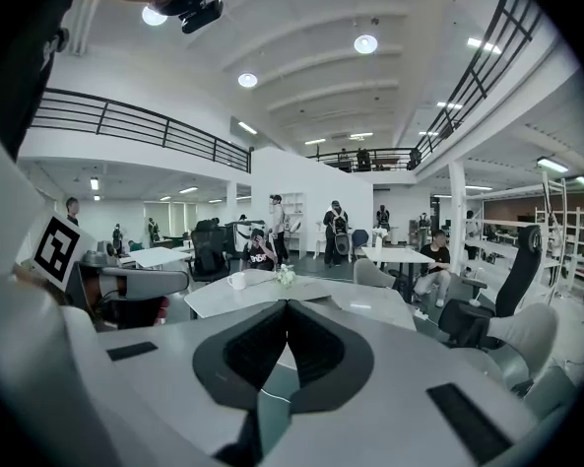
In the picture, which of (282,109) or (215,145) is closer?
(215,145)

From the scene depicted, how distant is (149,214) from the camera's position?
5.111 m

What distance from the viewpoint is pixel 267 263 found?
7.531 feet

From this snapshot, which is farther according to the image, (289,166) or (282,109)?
(282,109)

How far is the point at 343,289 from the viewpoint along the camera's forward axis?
35.26 inches

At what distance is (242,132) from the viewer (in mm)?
5247

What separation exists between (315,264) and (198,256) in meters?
2.639

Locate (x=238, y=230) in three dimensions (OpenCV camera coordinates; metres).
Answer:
(-1.447, -0.087, 3.896)

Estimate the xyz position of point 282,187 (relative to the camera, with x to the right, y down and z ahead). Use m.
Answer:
(-0.302, -1.420, 4.458)

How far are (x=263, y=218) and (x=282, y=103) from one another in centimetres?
490.9

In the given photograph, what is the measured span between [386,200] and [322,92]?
4.947 meters

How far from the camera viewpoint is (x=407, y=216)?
5105 mm

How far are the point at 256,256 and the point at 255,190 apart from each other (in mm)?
3246

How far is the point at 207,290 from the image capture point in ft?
2.885

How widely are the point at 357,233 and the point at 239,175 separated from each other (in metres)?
3.892

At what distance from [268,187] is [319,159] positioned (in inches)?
125.18

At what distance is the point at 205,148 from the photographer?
344.9 cm

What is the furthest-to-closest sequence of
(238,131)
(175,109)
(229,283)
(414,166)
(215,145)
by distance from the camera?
(238,131), (414,166), (215,145), (175,109), (229,283)

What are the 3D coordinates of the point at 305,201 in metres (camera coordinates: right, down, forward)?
(0.409, -0.941, 4.292)

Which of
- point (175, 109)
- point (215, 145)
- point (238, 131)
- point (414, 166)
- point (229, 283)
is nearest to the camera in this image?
point (229, 283)

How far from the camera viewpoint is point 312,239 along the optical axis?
4393 millimetres

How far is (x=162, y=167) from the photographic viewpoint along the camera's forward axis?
2.403 metres
